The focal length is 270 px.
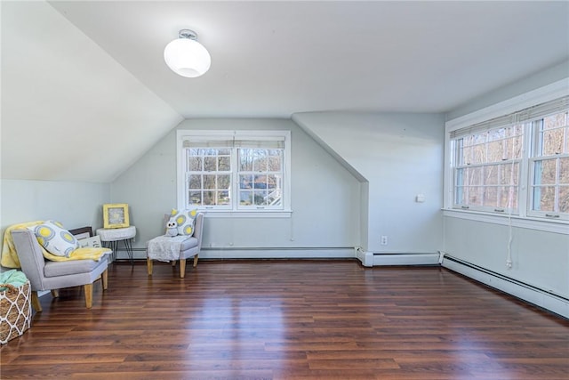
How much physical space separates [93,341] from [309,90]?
10.0 ft

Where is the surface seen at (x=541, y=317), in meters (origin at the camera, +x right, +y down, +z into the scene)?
(2.34, 1.15, 2.45)

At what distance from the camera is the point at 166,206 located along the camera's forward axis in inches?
171

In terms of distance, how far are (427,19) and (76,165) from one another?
383 cm

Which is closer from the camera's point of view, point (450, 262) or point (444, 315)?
point (444, 315)

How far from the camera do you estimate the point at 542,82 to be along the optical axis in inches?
103

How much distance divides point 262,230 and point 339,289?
168 cm

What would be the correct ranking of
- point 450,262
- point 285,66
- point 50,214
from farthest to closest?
point 450,262 > point 50,214 > point 285,66

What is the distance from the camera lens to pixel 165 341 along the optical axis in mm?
2104

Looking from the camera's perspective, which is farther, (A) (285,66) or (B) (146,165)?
(B) (146,165)

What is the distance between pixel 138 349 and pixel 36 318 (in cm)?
125

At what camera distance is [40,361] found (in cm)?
186

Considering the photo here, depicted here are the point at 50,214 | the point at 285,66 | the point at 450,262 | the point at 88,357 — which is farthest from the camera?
the point at 450,262

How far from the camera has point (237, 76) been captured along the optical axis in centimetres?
267

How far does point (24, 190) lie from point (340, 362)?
3377mm

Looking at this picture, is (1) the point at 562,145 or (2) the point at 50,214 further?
(2) the point at 50,214

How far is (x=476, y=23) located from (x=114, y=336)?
139 inches

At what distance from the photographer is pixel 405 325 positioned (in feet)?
7.65

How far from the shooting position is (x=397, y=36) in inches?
77.5

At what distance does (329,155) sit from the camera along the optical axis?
14.4ft

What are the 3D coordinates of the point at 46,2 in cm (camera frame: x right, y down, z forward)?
(-142, -112, 161)

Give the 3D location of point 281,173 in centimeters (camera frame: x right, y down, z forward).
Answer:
(-5, -26, 445)

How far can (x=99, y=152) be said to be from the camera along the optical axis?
336 centimetres
